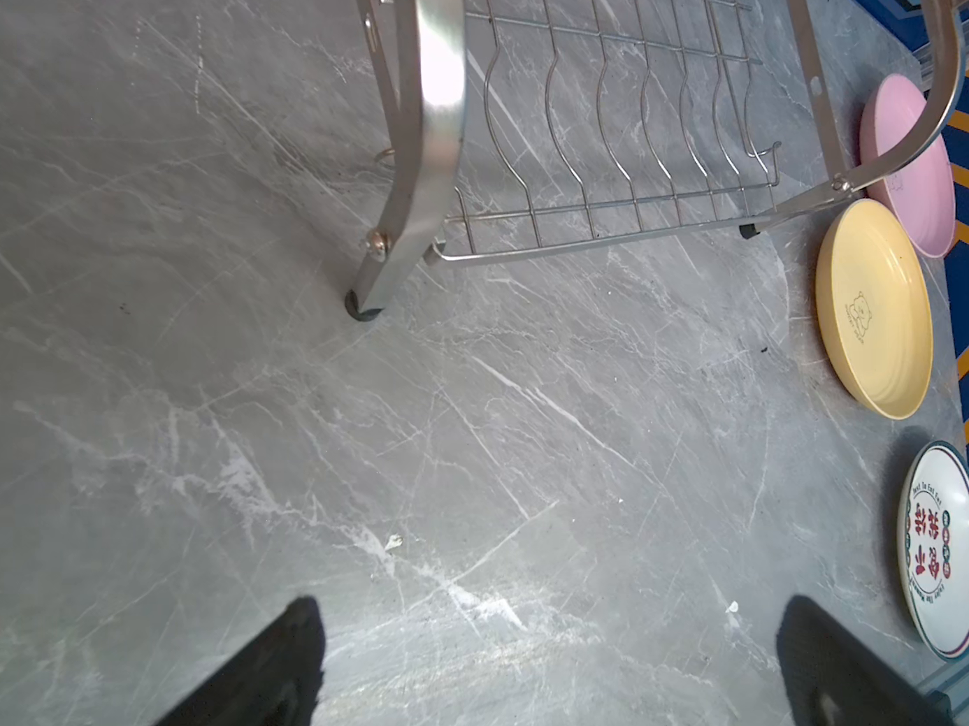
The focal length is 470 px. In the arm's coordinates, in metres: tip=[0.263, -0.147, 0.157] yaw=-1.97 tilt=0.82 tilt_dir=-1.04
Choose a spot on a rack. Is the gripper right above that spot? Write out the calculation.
Rack: pixel (440, 90)
Spot straight below the gripper: (378, 523)
Error right in the image: about -0.025 m (as if seen from straight overhead; perspective puts the point's pixel right of the landing spot)
Error up in the image: about 0.103 m
Image right, in the arm's axes = (cos(yaw), sin(yaw)) = (cos(-1.97), sin(-1.97)) = (-0.389, -0.921)
Image up, in the arm's axes = (-sin(yaw), cos(yaw)) = (0.921, -0.389)
Move = error right * image right + error up * image up = -0.025 * (-0.389, -0.921) + 0.103 * (0.921, -0.389) = (0.105, -0.017) m
New position = tip + move = (0.263, -0.147) + (0.105, -0.017) = (0.368, -0.164) m
Length of the move = sqrt(0.105^2 + (-0.017)^2) = 0.106 m
Lined up (within 0.02 m)? 0.106 >= 0.02, so no
